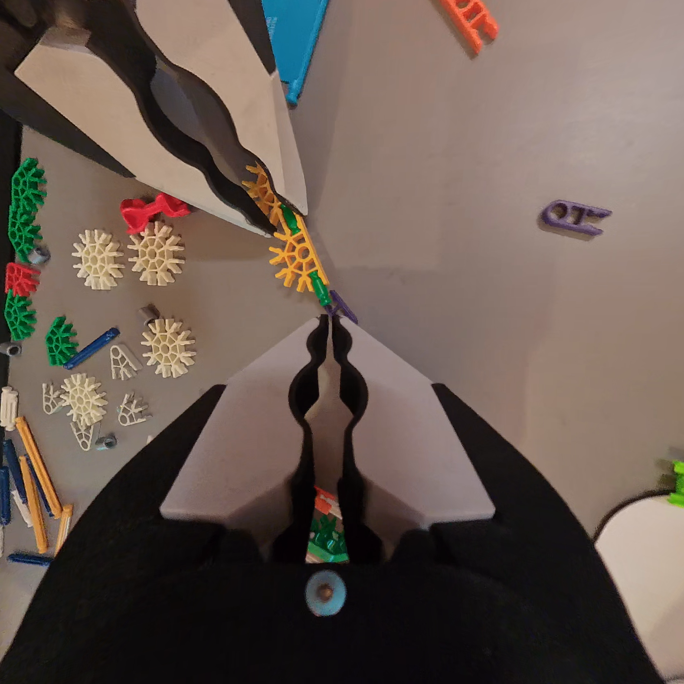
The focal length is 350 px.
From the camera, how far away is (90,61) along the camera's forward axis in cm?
10.5

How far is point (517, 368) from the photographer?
0.171m

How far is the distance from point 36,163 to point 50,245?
0.171 feet

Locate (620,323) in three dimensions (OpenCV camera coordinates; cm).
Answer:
(12.2, -0.7, 15.8)

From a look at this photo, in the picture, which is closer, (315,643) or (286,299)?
(315,643)

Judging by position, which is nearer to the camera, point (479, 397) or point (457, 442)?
point (457, 442)

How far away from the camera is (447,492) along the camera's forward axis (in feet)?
0.221

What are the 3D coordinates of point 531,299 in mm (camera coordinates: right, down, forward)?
(88, -19, 165)

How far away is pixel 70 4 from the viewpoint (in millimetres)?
107

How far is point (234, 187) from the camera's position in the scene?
0.160 metres

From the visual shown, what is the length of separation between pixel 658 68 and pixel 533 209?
0.062 metres

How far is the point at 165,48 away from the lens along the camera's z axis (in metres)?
0.106

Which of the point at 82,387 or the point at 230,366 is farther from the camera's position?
the point at 82,387

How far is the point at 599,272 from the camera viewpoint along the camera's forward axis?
157 millimetres

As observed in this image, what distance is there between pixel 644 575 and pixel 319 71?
0.286 m

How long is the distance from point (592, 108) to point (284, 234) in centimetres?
14.4

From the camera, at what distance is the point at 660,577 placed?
0.163 metres

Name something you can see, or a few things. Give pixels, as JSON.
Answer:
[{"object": "purple clip", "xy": [342, 306]}]
